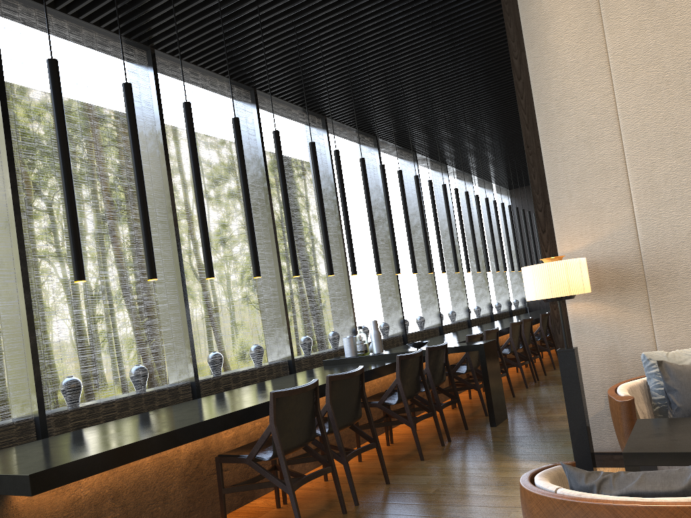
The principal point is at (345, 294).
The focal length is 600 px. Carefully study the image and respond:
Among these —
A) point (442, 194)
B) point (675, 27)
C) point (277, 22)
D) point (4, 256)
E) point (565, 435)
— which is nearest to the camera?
point (675, 27)

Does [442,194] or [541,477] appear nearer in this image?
[541,477]

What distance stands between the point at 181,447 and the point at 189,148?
204cm

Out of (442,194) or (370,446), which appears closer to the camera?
(370,446)

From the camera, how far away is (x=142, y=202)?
12.3 ft

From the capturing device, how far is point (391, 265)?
370 inches

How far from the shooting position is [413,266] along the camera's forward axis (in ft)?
23.4

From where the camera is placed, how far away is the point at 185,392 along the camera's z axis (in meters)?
5.44

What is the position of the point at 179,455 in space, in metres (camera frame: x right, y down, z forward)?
(-1.02, 0.99, 3.67)

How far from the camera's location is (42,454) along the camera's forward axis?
3036mm

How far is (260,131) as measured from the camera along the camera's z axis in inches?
271

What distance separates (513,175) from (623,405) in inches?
464

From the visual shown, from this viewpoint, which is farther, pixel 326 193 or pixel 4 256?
pixel 326 193

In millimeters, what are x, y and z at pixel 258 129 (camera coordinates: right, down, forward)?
(-1005, -1894, 6872)

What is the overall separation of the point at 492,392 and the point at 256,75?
419 cm

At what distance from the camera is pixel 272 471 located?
12.6ft

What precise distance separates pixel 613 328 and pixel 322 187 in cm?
496

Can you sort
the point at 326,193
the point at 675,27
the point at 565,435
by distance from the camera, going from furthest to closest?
the point at 326,193
the point at 565,435
the point at 675,27

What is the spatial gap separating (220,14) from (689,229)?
12.2 ft

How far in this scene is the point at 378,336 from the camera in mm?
6143

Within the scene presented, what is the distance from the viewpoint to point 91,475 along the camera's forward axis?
2.79 m

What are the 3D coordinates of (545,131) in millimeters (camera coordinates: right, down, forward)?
(1305, -1065, 3897)

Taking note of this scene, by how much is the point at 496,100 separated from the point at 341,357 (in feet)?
15.2
